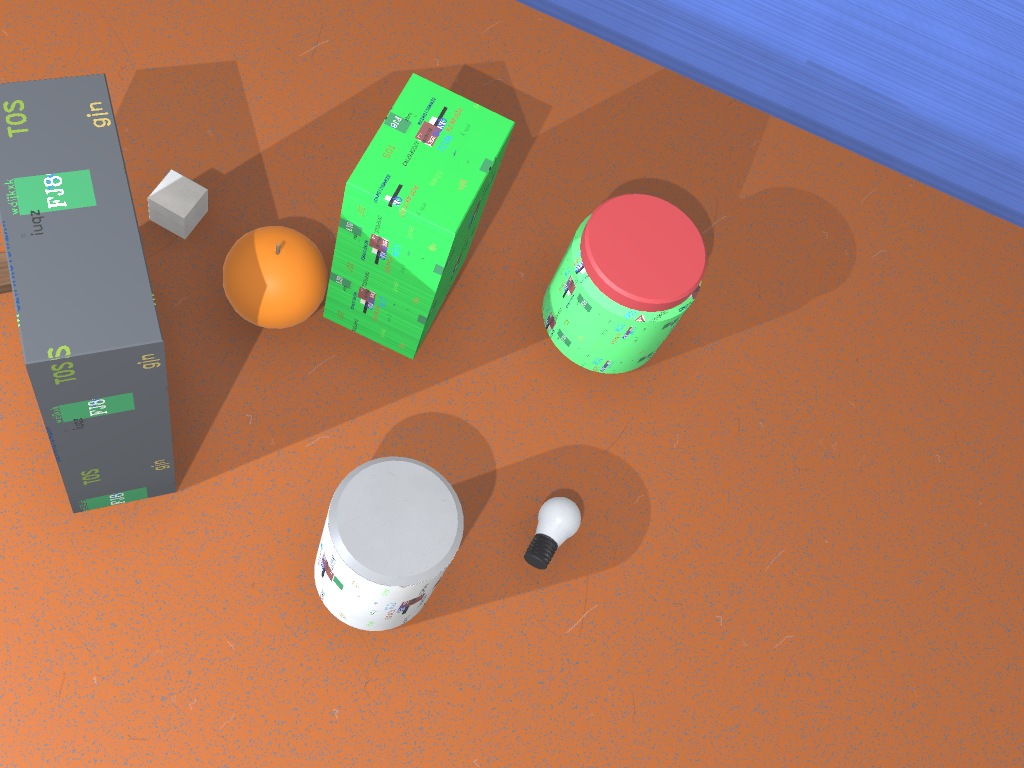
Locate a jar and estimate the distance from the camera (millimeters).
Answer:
(624, 283), 747 millimeters

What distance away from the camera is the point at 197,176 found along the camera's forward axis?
830mm

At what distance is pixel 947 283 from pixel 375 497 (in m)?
0.533

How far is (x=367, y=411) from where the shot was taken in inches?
30.89

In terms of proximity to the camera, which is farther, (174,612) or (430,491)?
(174,612)

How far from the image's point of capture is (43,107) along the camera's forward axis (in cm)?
58.6

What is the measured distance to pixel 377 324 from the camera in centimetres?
78.5

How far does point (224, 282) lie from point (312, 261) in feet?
0.191

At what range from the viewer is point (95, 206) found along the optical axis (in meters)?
0.570

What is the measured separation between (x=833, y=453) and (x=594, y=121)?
31.5 cm

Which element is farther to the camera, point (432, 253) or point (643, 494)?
point (643, 494)

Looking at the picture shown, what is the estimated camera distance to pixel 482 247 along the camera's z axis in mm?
858

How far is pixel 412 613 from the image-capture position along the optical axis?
2.329ft

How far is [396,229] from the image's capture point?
2.242 feet

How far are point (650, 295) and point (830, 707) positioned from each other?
292 mm

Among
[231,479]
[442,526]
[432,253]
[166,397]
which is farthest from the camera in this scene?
[231,479]

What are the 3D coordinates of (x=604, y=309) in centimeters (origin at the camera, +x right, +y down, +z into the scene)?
(5.9, -4.8, 76.1)

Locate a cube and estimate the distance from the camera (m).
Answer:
[178,204], 0.786 m

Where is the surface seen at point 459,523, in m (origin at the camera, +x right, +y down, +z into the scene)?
(-0.029, 0.076, 0.650)
